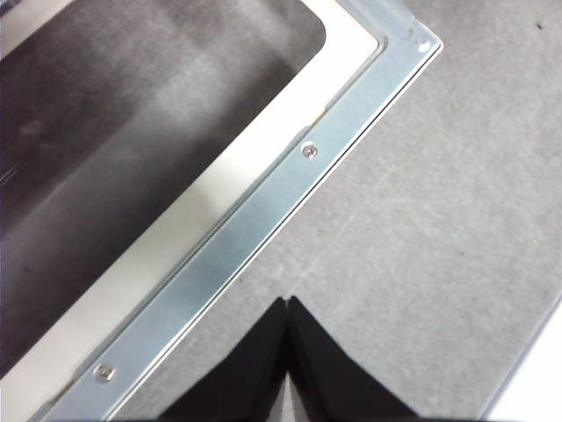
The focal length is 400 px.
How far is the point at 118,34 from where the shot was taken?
0.700 ft

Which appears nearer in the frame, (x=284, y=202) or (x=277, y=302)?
(x=277, y=302)

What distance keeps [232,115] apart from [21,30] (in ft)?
0.37

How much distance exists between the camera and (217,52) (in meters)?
0.23

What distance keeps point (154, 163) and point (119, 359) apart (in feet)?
0.33

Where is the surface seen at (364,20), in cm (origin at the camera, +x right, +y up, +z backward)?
(3.8, 9.5, -19.9)

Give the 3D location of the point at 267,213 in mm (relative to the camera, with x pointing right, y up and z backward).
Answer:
(-9, -1, -182)

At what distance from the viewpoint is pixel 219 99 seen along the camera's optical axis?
0.734 ft

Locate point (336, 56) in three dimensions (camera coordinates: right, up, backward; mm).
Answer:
(24, 76, -197)

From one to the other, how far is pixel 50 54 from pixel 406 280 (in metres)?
0.23

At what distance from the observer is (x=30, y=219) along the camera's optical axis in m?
0.20

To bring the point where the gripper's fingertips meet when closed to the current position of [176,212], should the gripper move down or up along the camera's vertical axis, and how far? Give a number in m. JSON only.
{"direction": "up", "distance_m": 0.029}

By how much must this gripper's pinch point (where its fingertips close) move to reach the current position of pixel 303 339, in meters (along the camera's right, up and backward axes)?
(0.003, 0.000, 0.032)

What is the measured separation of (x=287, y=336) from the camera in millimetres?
106

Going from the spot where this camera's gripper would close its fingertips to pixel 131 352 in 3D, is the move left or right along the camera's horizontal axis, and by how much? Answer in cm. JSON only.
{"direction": "left", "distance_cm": 6.6}

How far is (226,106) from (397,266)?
0.453 ft

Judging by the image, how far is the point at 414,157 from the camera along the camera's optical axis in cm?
25.0

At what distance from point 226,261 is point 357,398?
0.377 ft

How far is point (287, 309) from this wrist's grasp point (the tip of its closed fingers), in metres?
0.01

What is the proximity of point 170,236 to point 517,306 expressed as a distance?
0.22 metres

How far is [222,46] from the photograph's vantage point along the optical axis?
226 mm

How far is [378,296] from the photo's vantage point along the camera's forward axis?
0.24 metres

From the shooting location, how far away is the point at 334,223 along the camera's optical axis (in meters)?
0.23

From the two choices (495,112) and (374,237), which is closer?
(374,237)

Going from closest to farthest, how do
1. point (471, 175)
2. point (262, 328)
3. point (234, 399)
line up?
point (234, 399), point (262, 328), point (471, 175)

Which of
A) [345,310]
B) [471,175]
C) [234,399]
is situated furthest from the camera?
[471,175]

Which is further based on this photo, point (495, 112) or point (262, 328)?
point (495, 112)
